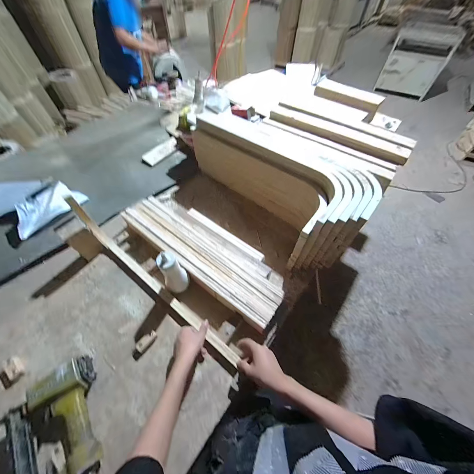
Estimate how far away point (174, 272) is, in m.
0.514
